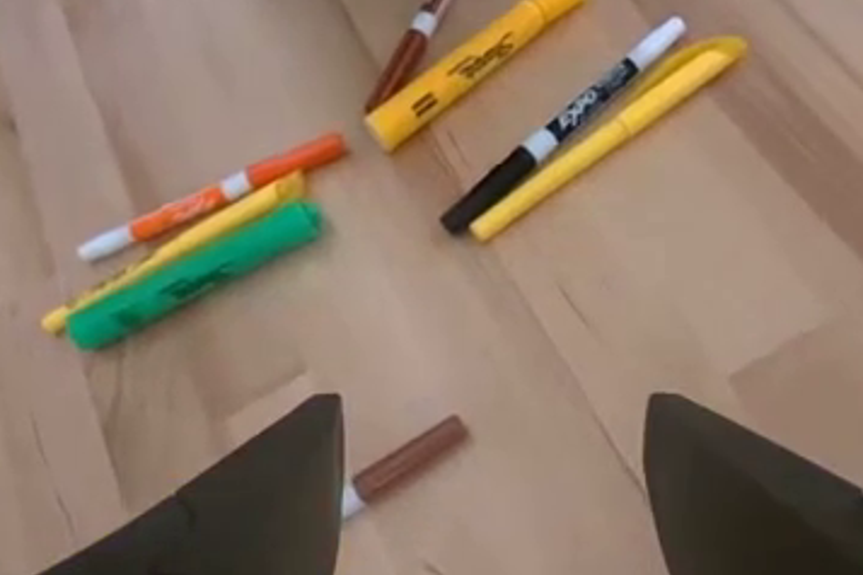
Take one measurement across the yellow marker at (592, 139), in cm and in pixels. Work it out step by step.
Actual size ≈ 13.6 cm
Opposite edges: (471, 228), (733, 37)
Size in the image = √((733 - 471)² + (228 - 37)²) = 324 px
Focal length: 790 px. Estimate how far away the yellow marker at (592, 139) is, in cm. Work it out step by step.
Depth = focal length · actual size / size in the image = 790 · 13.6 / 324 = 33.2 cm
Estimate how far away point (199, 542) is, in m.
0.064
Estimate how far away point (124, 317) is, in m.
0.340
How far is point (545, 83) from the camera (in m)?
0.349
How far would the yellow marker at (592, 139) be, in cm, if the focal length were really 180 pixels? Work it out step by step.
Depth = focal length · actual size / size in the image = 180 · 13.6 / 324 = 7.6 cm
